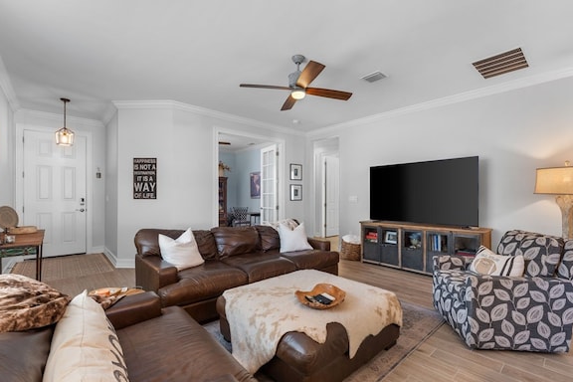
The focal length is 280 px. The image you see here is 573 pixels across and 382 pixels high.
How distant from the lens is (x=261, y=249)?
3.86 metres

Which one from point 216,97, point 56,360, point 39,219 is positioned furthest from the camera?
point 39,219

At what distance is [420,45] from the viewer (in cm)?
278

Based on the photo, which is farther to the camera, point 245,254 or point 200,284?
point 245,254

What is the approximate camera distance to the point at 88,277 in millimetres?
4165

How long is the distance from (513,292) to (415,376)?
3.29ft

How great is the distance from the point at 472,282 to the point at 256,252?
2.46 metres

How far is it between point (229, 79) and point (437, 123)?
3201 millimetres

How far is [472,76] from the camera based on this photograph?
11.4 ft

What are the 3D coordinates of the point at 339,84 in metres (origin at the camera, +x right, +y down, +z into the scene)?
(0.70, -1.39, 3.72)

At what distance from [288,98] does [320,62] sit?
516 millimetres

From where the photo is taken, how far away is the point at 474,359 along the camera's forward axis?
81.3 inches

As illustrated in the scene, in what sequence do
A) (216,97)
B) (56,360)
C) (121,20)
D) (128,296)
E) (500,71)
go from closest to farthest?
(56,360), (128,296), (121,20), (500,71), (216,97)

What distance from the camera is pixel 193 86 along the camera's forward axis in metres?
3.94

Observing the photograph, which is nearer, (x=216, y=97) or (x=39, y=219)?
(x=216, y=97)

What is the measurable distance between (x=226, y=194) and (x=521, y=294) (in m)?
7.50

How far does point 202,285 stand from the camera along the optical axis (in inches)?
103

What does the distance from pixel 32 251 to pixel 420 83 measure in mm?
4910

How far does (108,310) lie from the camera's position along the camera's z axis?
1.71m

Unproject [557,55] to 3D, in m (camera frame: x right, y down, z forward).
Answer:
(2.88, -1.44, 2.96)

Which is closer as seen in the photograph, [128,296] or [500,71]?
[128,296]

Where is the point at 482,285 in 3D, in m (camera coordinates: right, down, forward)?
(1.51, 0.72, 2.13)

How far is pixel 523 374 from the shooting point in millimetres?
1884
